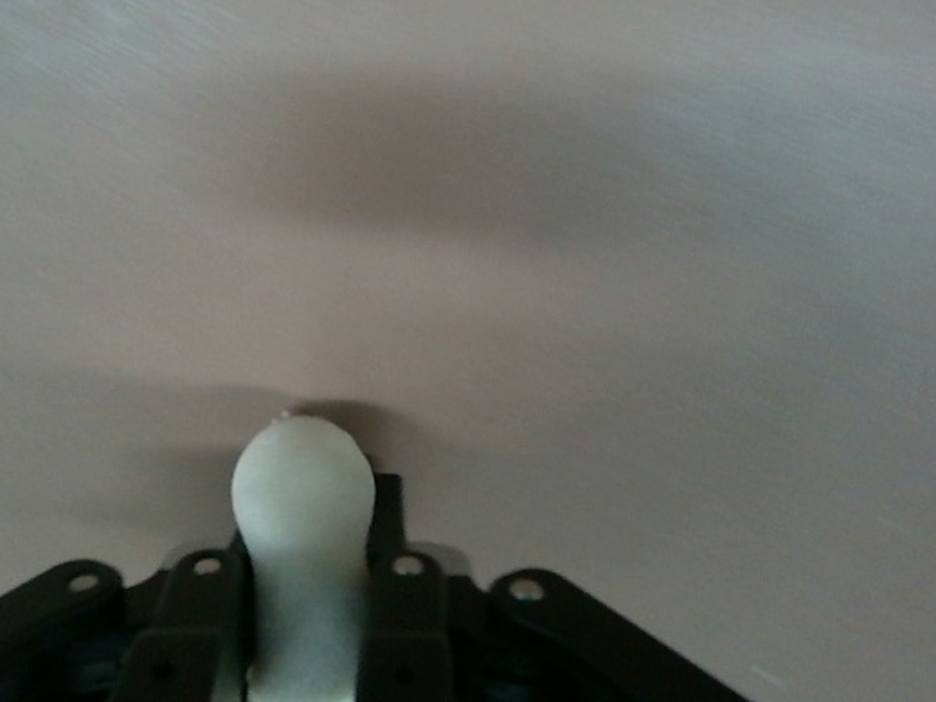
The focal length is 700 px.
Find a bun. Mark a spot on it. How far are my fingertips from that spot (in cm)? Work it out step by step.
Where the fingertips would meet: at (329, 541), depth: about 16.4 cm
Bun: at (303, 531), depth: about 12.6 cm
Ahead = object depth - fingertip depth = 12.6 - 16.4 = -3.8 cm
Right of the fingertips: about -0.2 cm
Down from the fingertips: about -1.6 cm
Straight-line distance = sqrt(ahead^2 + right^2 + down^2) = sqrt((-3.8)^2 + (-0.2)^2 + (-1.6)^2) = 4.1 cm
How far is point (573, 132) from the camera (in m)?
0.14
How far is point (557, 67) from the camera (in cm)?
14.1
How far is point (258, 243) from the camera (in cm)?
14.9
